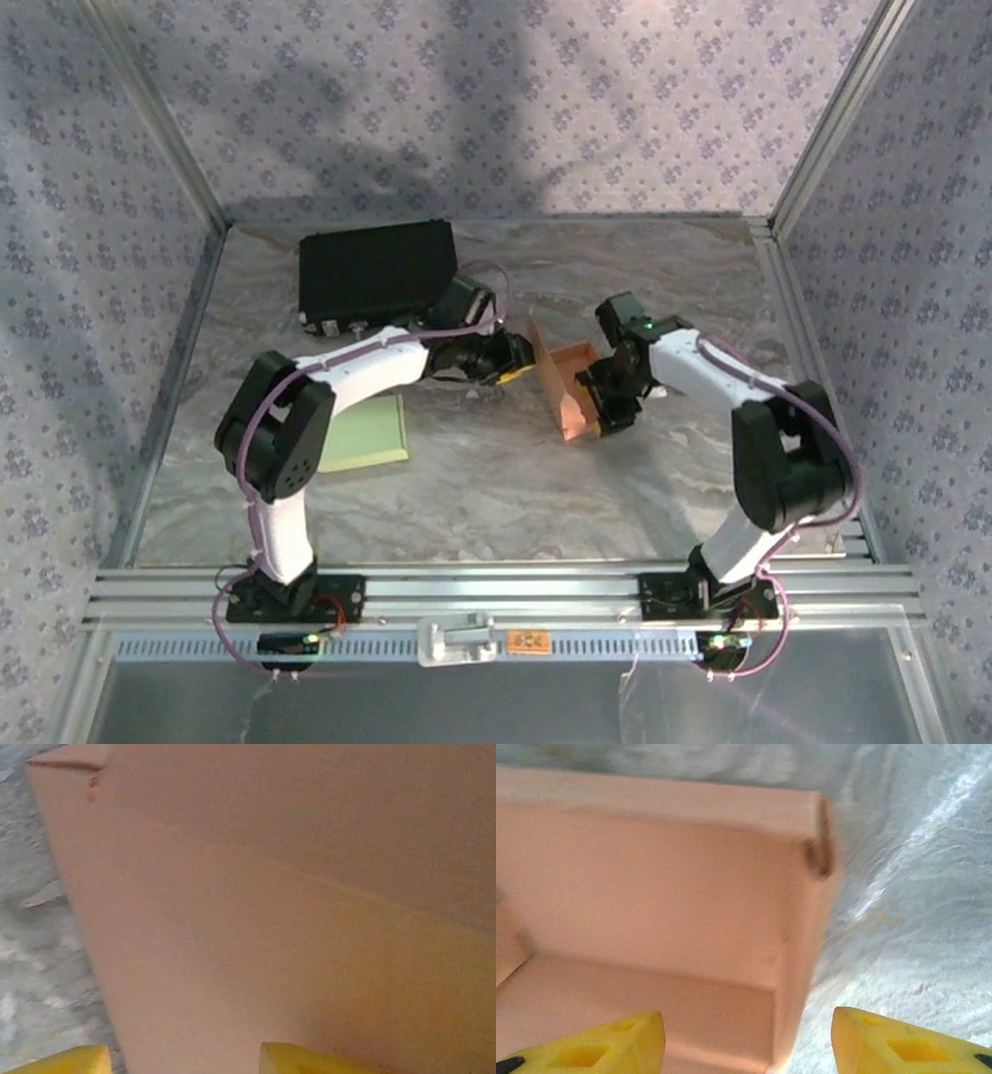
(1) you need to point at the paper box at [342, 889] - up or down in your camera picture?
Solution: up
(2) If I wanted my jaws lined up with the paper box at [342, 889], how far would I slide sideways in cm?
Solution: 2cm right
